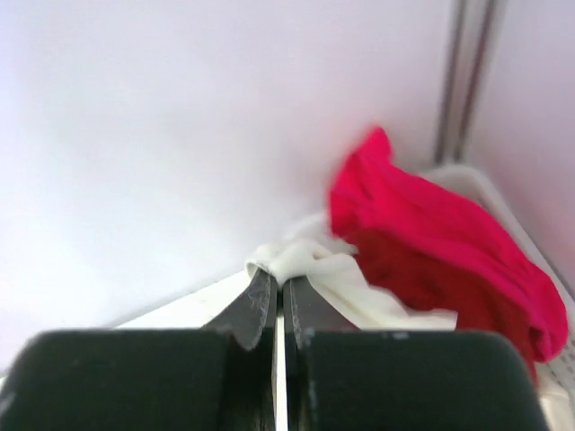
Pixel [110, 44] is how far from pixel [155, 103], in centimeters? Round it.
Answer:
5 cm
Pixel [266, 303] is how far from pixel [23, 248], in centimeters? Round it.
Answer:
38 cm
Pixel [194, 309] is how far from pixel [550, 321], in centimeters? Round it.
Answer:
47 cm
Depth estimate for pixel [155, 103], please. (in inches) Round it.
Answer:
11 in
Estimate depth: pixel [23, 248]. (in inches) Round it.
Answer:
14 in
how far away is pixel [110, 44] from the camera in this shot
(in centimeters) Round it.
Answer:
22 cm
